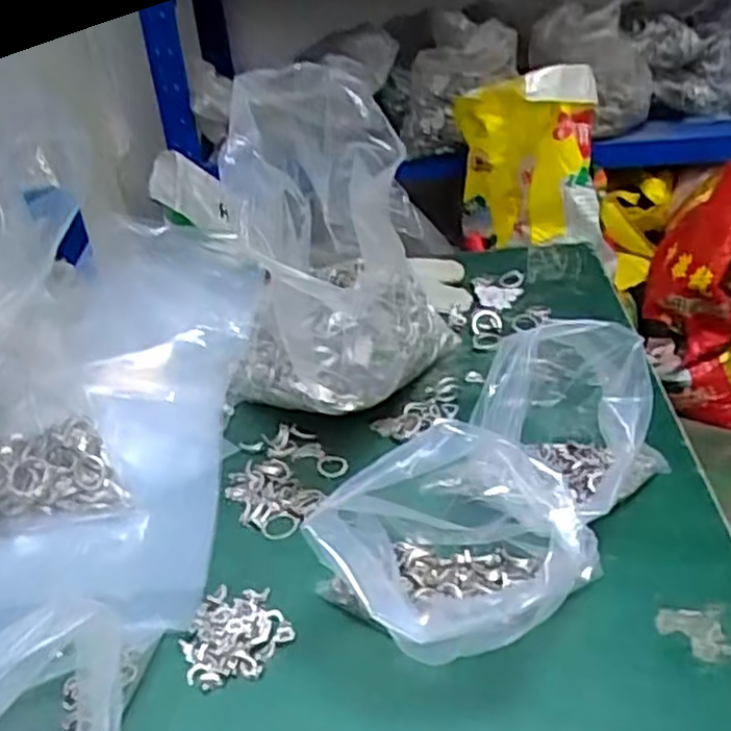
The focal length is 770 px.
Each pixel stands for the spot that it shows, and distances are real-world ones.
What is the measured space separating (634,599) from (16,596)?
1.092ft

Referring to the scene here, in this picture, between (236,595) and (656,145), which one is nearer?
(236,595)

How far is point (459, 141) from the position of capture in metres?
1.851

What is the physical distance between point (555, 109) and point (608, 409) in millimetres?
1292

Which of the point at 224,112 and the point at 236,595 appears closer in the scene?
the point at 236,595

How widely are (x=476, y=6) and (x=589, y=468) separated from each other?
2080mm

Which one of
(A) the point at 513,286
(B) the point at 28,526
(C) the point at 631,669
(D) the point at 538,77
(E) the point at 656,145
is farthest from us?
(E) the point at 656,145

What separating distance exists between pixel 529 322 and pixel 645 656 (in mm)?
320

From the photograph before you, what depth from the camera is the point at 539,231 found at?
5.350ft

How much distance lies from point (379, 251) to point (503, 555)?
0.222 m

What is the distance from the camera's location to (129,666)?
37.2cm

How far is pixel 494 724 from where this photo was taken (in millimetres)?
324

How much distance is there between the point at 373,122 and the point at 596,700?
0.303 meters

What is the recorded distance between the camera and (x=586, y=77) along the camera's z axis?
1.631 meters

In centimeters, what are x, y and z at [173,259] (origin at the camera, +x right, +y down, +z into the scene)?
(-16.4, -9.0, 65.3)

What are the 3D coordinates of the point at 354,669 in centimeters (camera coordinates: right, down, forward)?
(-0.5, 14.2, 35.7)

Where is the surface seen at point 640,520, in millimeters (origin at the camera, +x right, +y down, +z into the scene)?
(150, 84, 416)

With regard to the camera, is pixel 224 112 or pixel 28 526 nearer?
pixel 28 526

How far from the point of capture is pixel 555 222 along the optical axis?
1.626 meters

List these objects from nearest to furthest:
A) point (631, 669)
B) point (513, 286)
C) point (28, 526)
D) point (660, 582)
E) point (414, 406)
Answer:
point (631, 669) → point (660, 582) → point (28, 526) → point (414, 406) → point (513, 286)

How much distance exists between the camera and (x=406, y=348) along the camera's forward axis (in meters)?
0.517

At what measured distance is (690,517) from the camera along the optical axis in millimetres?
419

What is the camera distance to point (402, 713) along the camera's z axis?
0.333 metres
